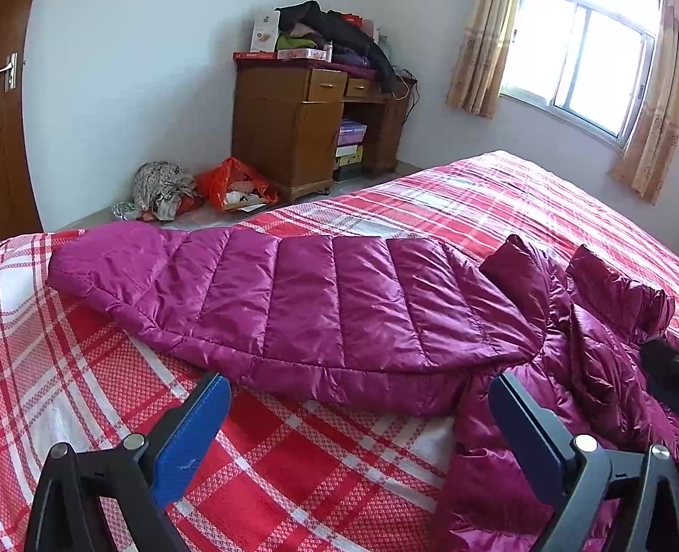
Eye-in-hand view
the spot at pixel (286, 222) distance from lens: 31.5 centimeters
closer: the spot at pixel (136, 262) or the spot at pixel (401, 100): the spot at pixel (136, 262)
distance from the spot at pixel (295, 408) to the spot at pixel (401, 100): 221.7 centimeters
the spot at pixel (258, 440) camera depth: 13.9 centimeters
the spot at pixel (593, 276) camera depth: 26.8 centimeters
